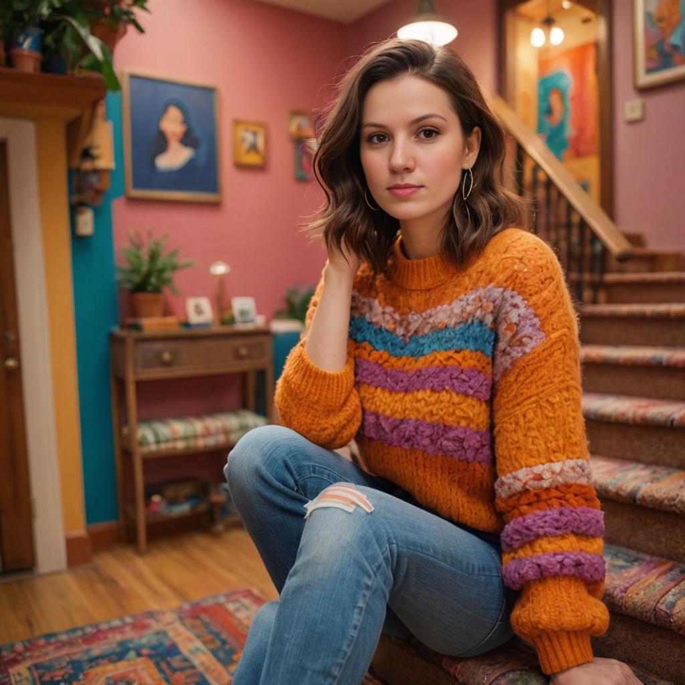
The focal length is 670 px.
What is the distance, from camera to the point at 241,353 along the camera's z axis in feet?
10.3

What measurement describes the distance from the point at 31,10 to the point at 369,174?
162 centimetres

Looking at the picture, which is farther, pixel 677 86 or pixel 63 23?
pixel 677 86

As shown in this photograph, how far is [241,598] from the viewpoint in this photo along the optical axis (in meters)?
2.33

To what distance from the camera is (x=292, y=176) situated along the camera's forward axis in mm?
3766

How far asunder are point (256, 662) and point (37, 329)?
1.97 metres

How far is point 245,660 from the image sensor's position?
1102mm

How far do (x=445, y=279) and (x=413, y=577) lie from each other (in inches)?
20.0

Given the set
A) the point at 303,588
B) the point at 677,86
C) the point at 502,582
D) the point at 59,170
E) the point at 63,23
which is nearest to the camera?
the point at 303,588

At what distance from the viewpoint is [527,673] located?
1066mm

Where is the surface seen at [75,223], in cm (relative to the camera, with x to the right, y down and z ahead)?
(-112, -50, 281)

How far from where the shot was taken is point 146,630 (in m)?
2.08

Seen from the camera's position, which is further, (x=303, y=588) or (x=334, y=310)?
(x=334, y=310)

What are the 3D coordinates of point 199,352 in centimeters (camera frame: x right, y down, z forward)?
(-64, 4, 301)

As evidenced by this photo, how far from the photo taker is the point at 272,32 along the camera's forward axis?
367cm

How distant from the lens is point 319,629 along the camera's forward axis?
0.87 meters

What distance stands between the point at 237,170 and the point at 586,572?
3014mm

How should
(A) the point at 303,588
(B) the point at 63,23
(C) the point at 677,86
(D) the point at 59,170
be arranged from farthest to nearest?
(C) the point at 677,86 > (D) the point at 59,170 > (B) the point at 63,23 > (A) the point at 303,588

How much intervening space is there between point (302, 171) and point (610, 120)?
1.70 meters

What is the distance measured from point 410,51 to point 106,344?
2.21 m

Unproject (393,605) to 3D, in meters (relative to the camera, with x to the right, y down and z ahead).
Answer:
(0.08, 0.42, 1.08)

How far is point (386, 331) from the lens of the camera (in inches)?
49.6

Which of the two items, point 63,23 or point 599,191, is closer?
point 63,23
